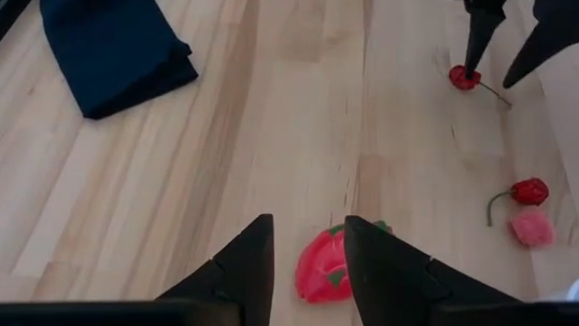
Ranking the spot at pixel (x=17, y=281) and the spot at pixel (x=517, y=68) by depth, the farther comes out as the spot at pixel (x=517, y=68).
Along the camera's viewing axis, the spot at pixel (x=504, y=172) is 0.316 meters out.
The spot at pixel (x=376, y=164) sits 0.313 meters from the camera.
